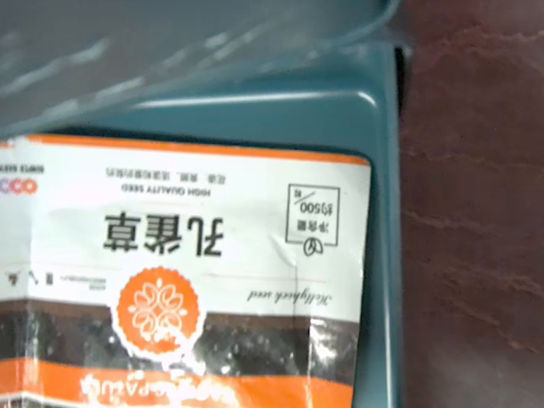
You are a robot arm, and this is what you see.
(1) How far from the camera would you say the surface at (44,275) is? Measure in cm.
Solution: Roughly 16 cm from the viewpoint.
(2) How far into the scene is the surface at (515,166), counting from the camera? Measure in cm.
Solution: It's roughly 13 cm from the lens.
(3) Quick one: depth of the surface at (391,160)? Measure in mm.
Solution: Roughly 134 mm.
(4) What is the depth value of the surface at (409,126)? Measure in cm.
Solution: Its depth is about 14 cm.
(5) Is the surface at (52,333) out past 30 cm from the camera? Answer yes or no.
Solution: no
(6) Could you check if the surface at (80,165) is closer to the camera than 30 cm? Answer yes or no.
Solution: yes
